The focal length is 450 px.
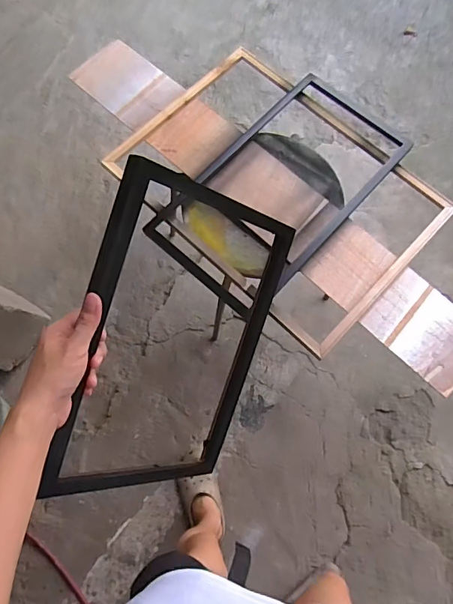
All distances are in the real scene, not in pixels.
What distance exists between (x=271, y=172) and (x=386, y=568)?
109.9 centimetres

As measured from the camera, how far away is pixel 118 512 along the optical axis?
4.178 feet

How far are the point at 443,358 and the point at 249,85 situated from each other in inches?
46.88

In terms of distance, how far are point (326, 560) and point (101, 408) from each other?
2.489ft

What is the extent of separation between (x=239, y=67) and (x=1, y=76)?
0.879 metres

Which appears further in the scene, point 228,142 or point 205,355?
point 205,355

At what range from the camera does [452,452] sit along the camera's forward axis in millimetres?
1306

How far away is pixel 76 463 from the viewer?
4.228 ft

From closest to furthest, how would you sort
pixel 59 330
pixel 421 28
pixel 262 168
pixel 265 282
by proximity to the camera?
pixel 59 330 < pixel 265 282 < pixel 262 168 < pixel 421 28

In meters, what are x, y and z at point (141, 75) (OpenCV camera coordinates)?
(-0.219, -0.583, 1.157)

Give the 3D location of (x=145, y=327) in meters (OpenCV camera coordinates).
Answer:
(-0.254, 0.079, 1.407)

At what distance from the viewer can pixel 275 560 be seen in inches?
48.25

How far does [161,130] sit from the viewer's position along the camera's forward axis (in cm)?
109.2

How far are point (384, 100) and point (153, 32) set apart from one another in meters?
0.896

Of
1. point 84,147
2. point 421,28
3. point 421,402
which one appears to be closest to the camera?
point 421,402

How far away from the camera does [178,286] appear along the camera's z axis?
142.8 cm

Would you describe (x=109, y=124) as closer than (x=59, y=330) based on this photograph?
No

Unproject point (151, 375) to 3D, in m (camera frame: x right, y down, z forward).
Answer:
(-0.226, 0.222, 1.365)

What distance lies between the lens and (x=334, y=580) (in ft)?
2.586

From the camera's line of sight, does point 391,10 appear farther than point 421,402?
Yes

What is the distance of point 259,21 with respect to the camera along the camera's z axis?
171.1cm

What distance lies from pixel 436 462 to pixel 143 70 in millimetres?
1353

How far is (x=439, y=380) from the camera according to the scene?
36.47 inches
